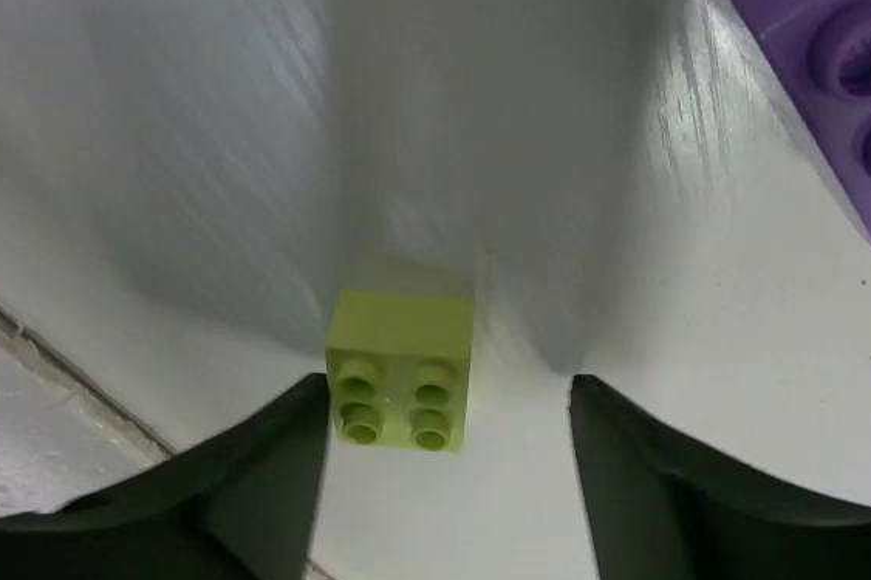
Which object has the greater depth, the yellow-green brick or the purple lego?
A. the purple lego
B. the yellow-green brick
B
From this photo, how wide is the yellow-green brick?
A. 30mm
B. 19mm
A
